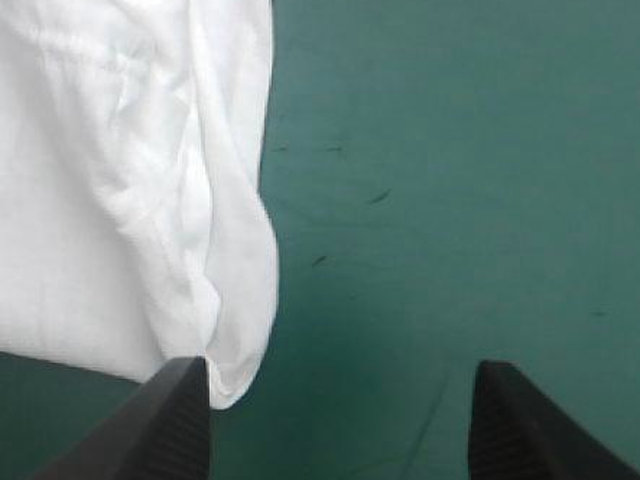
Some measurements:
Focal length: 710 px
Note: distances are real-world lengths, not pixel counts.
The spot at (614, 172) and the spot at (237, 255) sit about 14.1 cm from each other.
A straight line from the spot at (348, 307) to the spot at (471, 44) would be 10.7 cm long.
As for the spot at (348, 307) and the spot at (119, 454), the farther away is the spot at (348, 307).
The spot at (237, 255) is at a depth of 23.1 cm.
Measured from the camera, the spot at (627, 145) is 26.2 cm away.
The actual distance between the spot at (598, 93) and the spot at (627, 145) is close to 2.2 cm.
